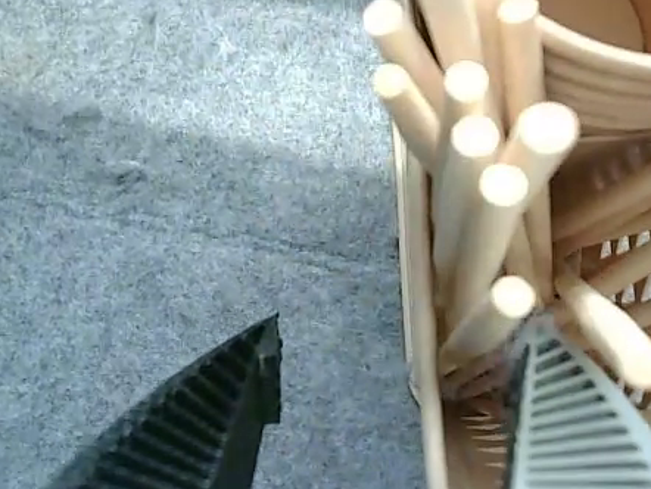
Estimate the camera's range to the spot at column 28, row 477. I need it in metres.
Around 0.226 metres.
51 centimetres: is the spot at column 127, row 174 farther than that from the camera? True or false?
False.
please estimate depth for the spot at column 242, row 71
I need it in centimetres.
I'd estimate 20.7 centimetres.
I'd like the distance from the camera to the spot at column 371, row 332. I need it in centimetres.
The depth is 21.0 centimetres.
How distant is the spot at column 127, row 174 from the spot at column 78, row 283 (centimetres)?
Straight line: 3.9 centimetres.
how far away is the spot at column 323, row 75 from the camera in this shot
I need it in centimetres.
20.5 centimetres.
